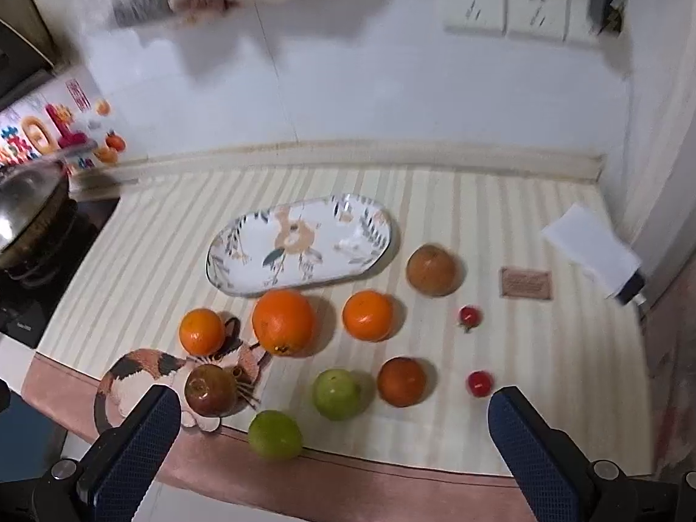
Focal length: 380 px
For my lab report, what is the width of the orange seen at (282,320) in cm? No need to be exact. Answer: ~7 centimeters.
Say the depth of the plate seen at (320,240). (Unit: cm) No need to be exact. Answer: ~56 centimeters.
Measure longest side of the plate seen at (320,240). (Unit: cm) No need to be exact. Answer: ~28 centimeters.
